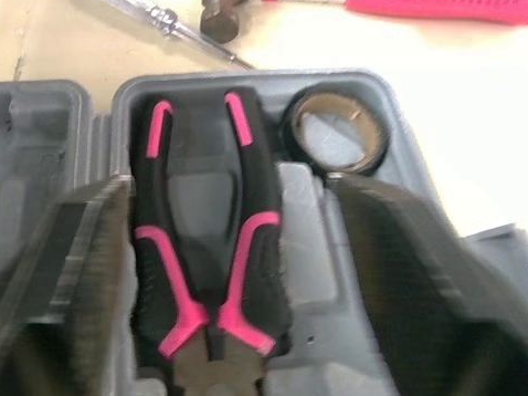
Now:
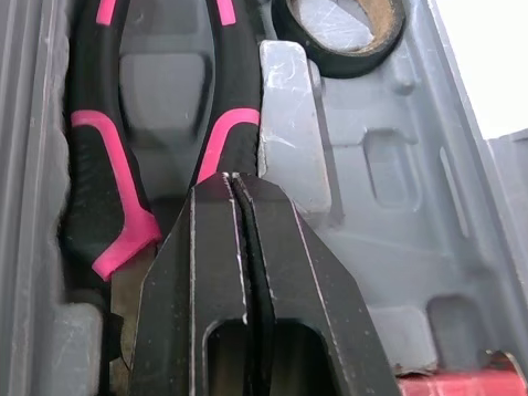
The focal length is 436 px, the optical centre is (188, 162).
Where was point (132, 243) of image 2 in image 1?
[186, 329]
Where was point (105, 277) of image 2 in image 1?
[168, 356]
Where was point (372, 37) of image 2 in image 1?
[363, 154]
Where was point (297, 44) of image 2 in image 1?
[304, 165]
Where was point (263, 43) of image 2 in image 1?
[278, 165]
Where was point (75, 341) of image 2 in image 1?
out of view
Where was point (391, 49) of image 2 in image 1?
[378, 164]
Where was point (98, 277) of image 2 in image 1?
[163, 356]
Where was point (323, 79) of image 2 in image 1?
[325, 190]
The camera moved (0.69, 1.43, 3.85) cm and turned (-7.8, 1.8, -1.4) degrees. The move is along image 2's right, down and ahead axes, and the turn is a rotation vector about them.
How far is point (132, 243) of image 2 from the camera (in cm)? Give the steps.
Same point in image 1: (186, 329)
Lens distortion: small
Corrected for the turn = (186, 329) rotated by (7.8, -1.8, 1.4) degrees = (169, 264)
Disparity in x = 169 - 132 = 37 px
Pixels from centre = 169 - 188 = -19 px
Depth = (focal length * move right - pixels from centre * move ahead) / disparity = (436 * 0.69 - (-19) * 3.85) / 37 = (300.84 - (-73.15)) / 37 = 373.99 / 37 = 10.1 cm
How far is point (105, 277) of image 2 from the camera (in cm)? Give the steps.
Same point in image 1: (168, 356)
Lens distortion: small
Corrected for the turn = (168, 356) rotated by (7.8, -1.8, 1.4) degrees = (152, 288)
Disparity in x = 152 - 105 = 47 px
Pixels from centre = 152 - 188 = -36 px
Depth = (focal length * move right - pixels from centre * move ahead) / disparity = (436 * 0.69 - (-36) * 3.85) / 47 = (300.84 - (-138.6)) / 47 = 439.44 / 47 = 9.3 cm
